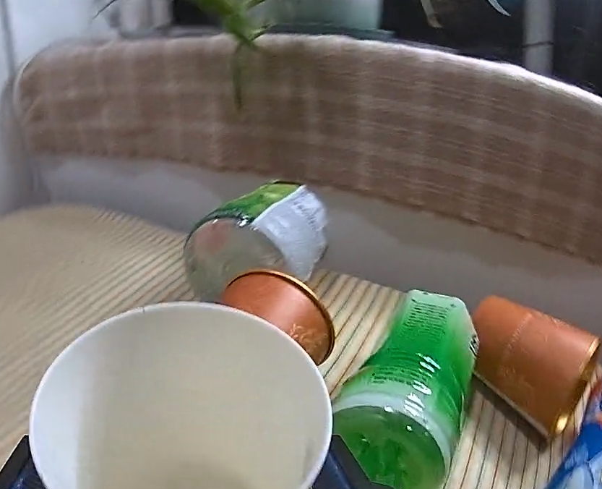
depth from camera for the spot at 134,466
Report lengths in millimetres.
129
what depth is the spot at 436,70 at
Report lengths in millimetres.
319
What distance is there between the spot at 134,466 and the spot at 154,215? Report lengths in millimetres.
391
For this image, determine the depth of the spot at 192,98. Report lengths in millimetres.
409
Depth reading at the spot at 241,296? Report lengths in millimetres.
231
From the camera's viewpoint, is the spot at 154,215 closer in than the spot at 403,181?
no
